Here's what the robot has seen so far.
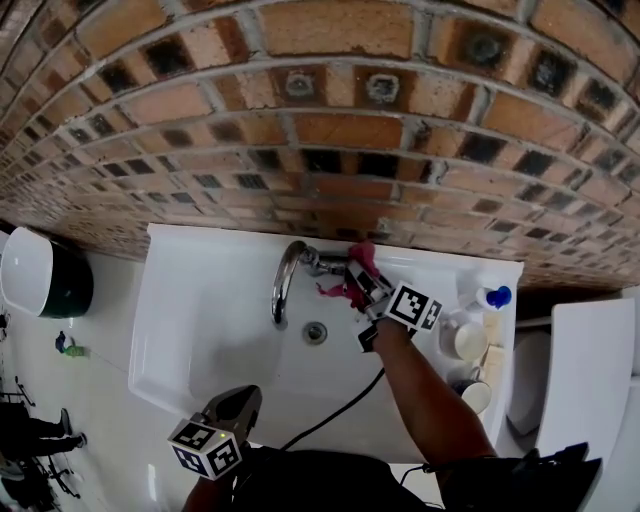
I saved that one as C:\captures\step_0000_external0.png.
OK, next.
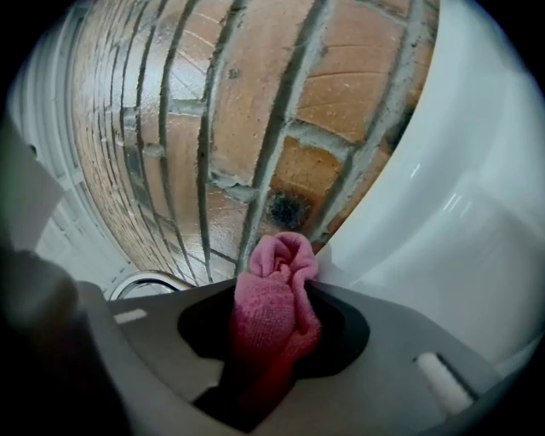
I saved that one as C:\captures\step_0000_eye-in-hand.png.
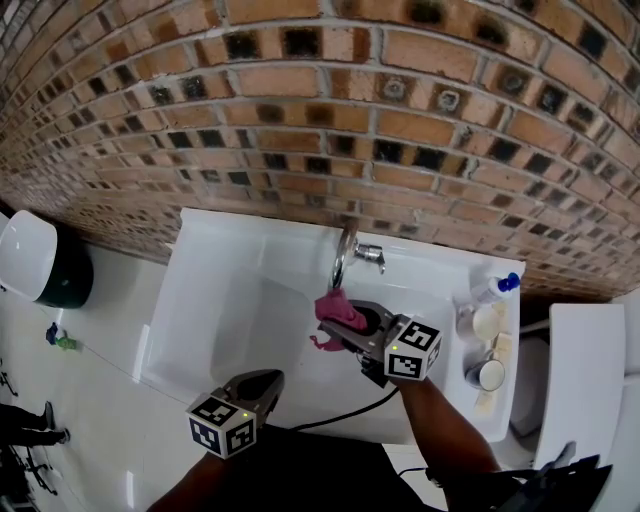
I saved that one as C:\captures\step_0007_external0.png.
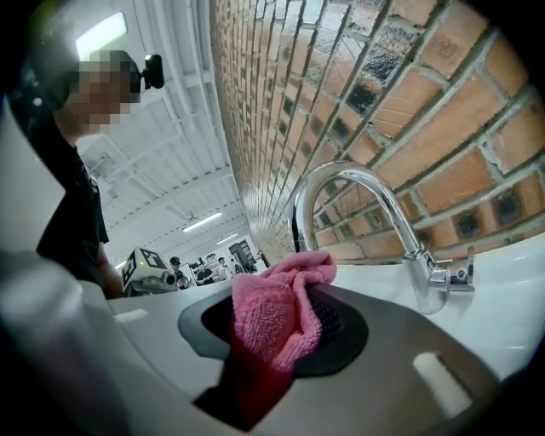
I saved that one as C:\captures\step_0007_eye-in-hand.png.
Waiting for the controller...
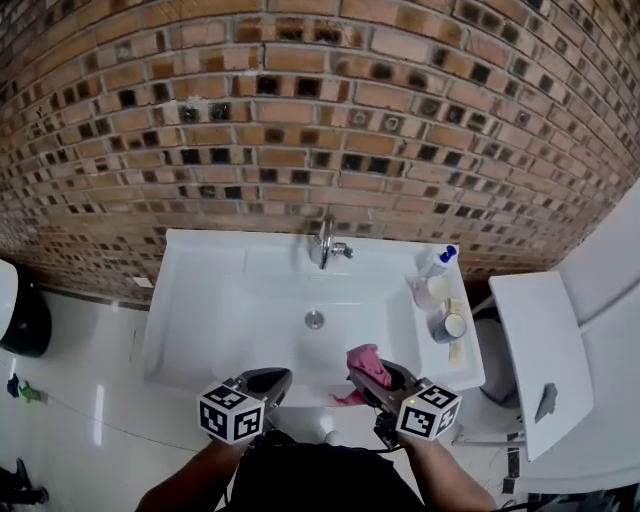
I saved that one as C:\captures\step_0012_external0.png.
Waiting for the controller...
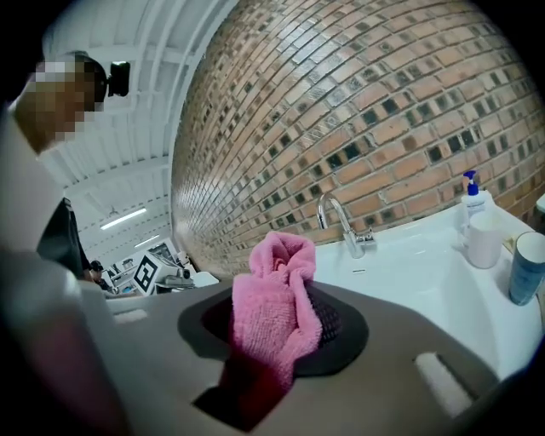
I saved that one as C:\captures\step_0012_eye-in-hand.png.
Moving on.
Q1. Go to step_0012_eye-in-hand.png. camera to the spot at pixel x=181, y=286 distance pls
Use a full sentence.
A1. The z-distance from the camera to the spot at pixel x=181, y=286 is 196 millimetres.

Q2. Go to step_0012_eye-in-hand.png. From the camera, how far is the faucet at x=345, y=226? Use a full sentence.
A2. From the look of it, the faucet at x=345, y=226 is 395 millimetres from the camera.

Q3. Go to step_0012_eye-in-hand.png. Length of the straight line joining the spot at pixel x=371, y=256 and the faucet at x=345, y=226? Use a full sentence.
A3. Going straight from the spot at pixel x=371, y=256 to the faucet at x=345, y=226 covers 141 millimetres.

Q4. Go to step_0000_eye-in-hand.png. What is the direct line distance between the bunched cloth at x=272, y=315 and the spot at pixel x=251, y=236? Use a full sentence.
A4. The spot at pixel x=251, y=236 lies at a distance from the bunched cloth at x=272, y=315 of about 89 millimetres.

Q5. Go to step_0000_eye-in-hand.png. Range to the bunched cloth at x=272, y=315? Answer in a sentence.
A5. The distance from the camera to the bunched cloth at x=272, y=315 comes out to 72 millimetres.

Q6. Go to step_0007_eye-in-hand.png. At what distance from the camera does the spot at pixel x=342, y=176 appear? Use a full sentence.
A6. The photo places the spot at pixel x=342, y=176 at a depth of 127 millimetres.

